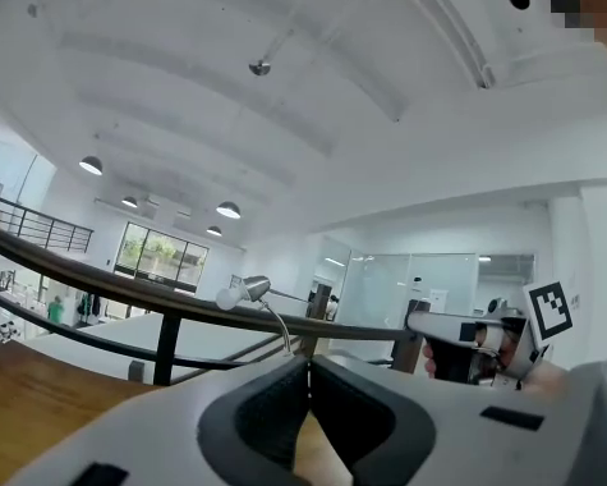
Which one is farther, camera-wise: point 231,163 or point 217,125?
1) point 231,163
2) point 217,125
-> 1)
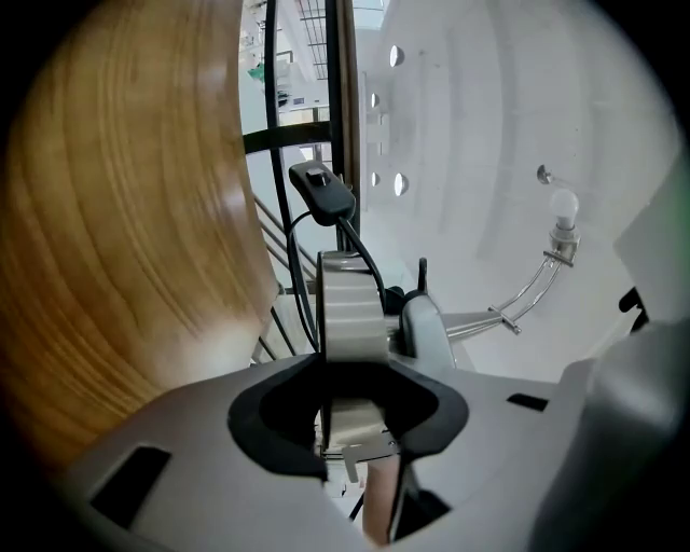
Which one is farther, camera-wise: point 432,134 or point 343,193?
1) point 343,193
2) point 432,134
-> 2)
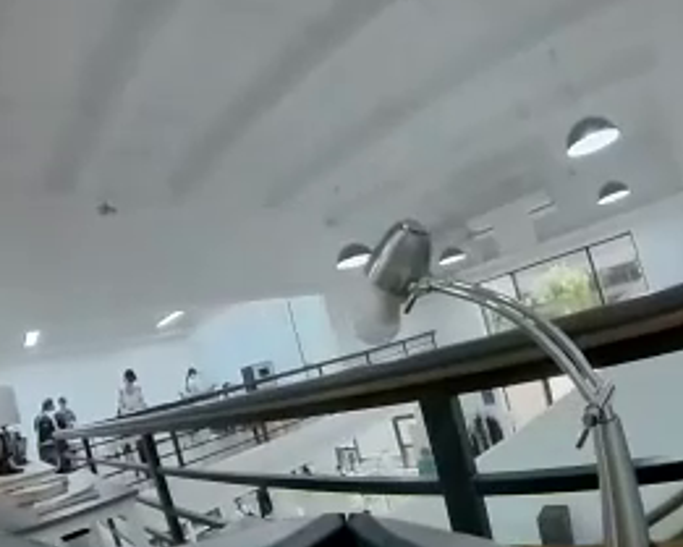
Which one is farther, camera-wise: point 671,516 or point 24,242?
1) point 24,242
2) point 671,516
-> 1)
